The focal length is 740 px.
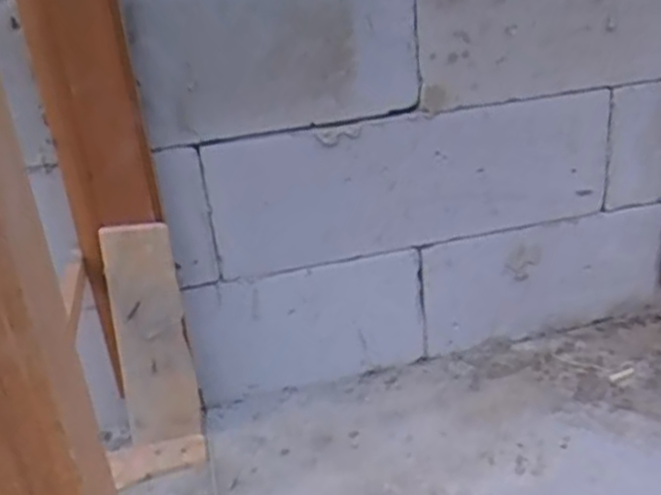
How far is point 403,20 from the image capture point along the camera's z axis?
0.99m

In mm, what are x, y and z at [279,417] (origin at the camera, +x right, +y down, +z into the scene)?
(-76, 257, 1121)

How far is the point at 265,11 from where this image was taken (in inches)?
36.87

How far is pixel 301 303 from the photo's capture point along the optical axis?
3.708 feet

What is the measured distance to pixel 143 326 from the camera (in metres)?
1.01

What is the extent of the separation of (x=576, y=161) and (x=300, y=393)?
0.57 metres

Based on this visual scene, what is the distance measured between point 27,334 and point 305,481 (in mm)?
865

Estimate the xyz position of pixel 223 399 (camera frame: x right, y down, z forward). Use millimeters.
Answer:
(-165, 235, 1155)

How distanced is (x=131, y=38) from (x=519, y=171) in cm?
59.6

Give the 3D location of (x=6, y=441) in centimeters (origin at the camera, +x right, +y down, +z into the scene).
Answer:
(-8.2, 4.9, 19.3)

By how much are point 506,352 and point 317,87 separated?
55.4 cm

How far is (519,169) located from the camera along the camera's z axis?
1140mm

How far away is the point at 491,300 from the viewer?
1.23 m

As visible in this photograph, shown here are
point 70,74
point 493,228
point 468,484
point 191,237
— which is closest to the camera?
point 70,74

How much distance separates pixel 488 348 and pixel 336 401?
0.916 ft

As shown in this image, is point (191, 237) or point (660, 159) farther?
point (660, 159)

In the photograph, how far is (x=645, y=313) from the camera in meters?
1.29

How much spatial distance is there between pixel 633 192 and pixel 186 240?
0.72 m

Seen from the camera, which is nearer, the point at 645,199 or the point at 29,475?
the point at 29,475

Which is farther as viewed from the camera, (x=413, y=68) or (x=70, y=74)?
(x=413, y=68)

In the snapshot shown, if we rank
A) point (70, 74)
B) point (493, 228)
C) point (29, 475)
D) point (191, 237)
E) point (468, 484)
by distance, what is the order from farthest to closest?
point (493, 228), point (191, 237), point (468, 484), point (70, 74), point (29, 475)

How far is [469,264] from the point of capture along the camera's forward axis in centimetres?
118.5

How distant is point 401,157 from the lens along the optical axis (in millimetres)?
1069
